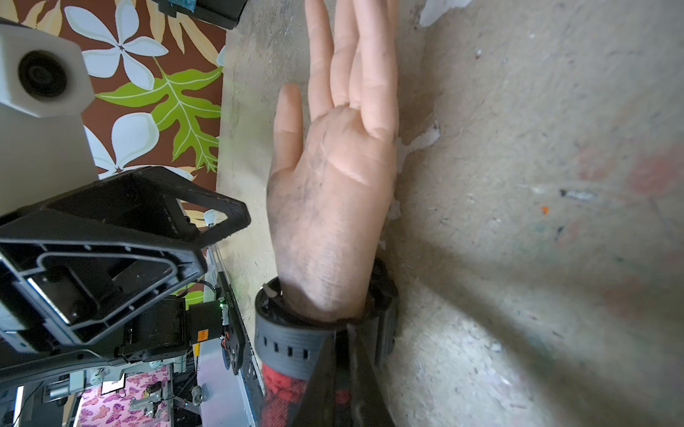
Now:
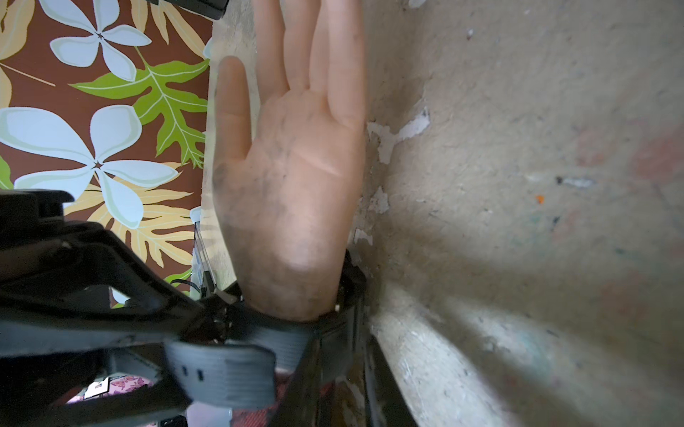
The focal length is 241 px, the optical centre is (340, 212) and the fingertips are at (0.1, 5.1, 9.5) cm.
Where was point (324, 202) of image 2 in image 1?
[350, 208]
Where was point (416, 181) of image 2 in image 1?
[427, 190]
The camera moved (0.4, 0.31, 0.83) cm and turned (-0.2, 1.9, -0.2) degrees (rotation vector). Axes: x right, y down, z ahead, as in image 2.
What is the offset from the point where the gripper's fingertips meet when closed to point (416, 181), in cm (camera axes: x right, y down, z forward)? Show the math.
Same point in image 1: (427, 190)
Lens distortion: small
Corrected for the turn = (427, 190) rotated by (0.2, -1.9, 0.2) degrees = (418, 190)
Disparity in y = 190 - 181 = 9 px, too small to triangulate
Depth by eye: about 11.4 cm
Right of the camera = (x - centre x) * depth / focal length = (416 - 340) * 11.4 / 241 = 3.6 cm
Down from the camera = (y - centre y) * depth / focal length = (181 - 212) * 11.4 / 241 = -1.5 cm
Offset = (right, down, depth) - fingertips = (3.6, -1.5, 11.4) - (0.1, 5.1, 9.5) = (3.5, -6.6, 1.9) cm
Would closing now pinch that exact spot? no
